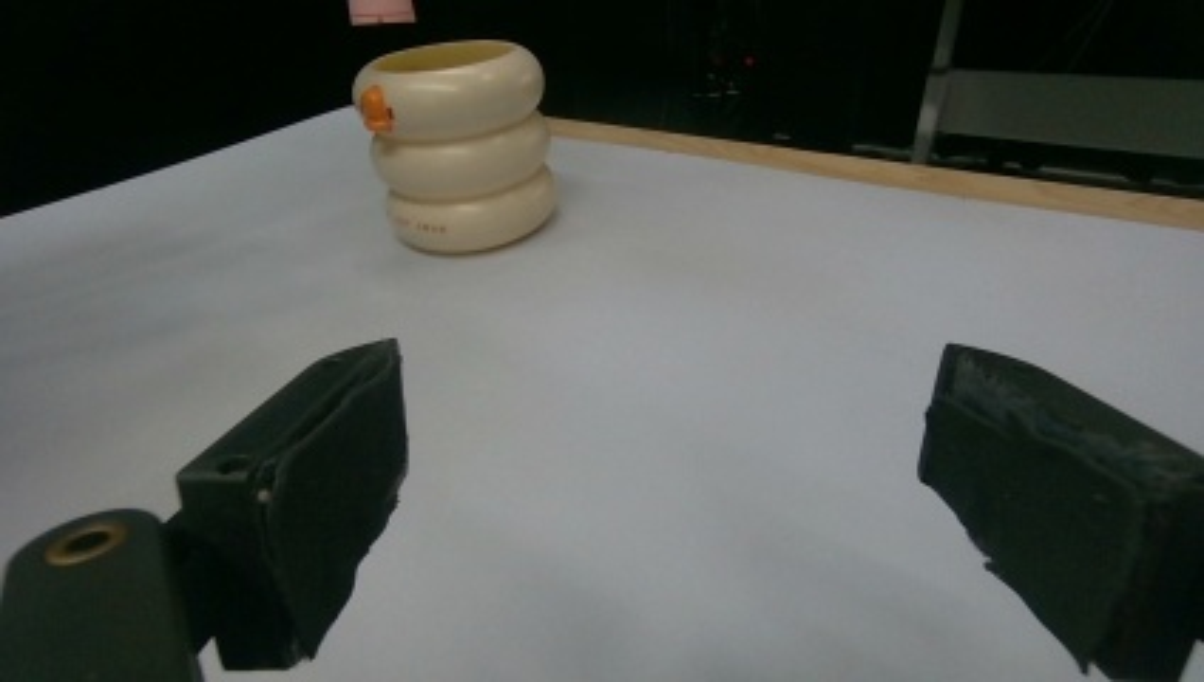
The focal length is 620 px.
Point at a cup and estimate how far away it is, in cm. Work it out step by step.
Location: (458, 143)
Endpoints: (373, 162), (550, 132)
Apparent size = √((550 − 373)² + (162 − 132)²) = 180 px
True size ≈ 9.7 cm
Distance = focal length × true size / apparent size = 620 × 9.7 / 180 = 33.4 cm
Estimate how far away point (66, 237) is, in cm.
43.0
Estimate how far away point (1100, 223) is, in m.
0.32
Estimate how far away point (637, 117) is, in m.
1.59
